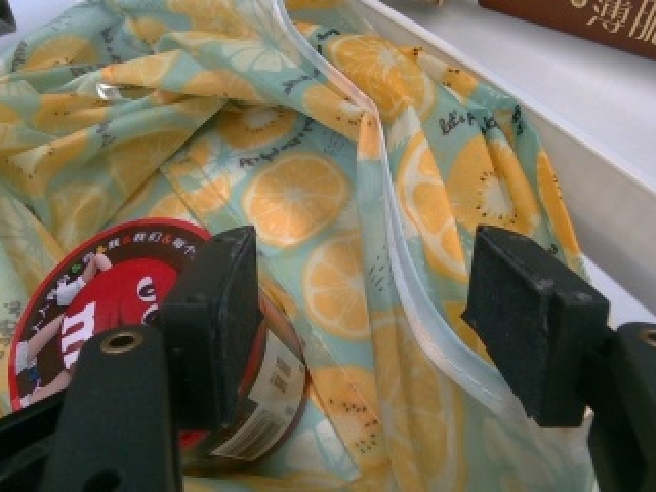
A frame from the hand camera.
The z-distance from the camera to the spot at (175,48) is 0.213 metres.
Relative to the camera, the spot at (44,335) sits at a depth of 0.119 metres.
Out of the spot at (394,89) and the spot at (513,349), the one further from the camera is the spot at (394,89).
Between the spot at (648,236) and the spot at (616,64), the one that lies farther from the camera is the spot at (616,64).
Straight-line distance, the spot at (44,335) to the spot at (76,208): 0.109 metres.
The direct distance between the spot at (175,48) and the spot at (648,236) works out to 0.215 metres.
The camera depth at the spot at (76,208) is 0.210 metres.
